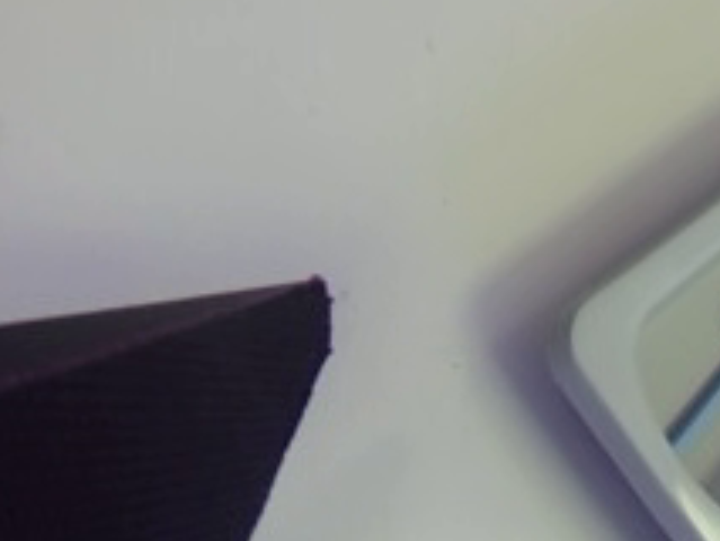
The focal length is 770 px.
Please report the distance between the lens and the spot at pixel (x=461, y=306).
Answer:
approx. 8.0 inches
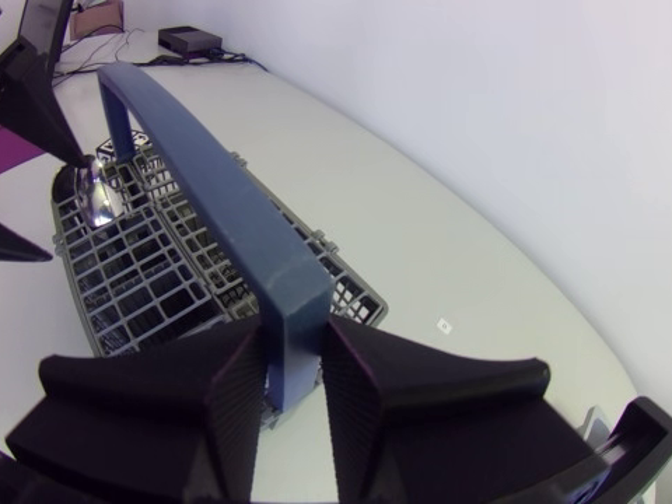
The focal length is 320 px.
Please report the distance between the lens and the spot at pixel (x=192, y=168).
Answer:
approx. 3.1 inches
